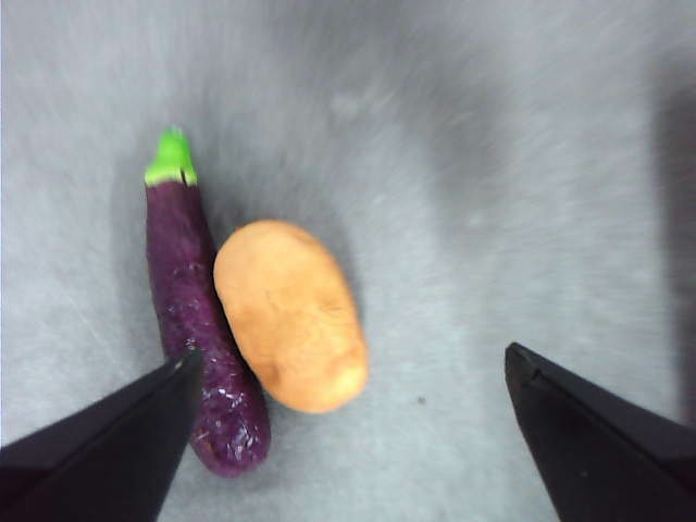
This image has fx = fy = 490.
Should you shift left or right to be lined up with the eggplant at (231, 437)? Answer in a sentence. In the photo, the eggplant at (231, 437) is found to the left of the gripper.
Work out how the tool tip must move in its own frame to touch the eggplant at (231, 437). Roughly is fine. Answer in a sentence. The TCP reaches the eggplant at (231, 437) after a tool-frame translation of 6cm to the left, 9cm down and 7cm forward.
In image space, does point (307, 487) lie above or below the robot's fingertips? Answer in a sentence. Point (307, 487) appears below the robot's fingertips in the picture.
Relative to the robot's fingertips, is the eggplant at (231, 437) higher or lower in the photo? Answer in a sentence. The eggplant at (231, 437) is lower in the photo.
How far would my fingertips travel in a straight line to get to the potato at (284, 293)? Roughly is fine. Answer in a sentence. From the end effector fingertips to the potato at (284, 293) it is 10cm.
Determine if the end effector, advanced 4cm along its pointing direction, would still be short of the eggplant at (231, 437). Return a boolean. True
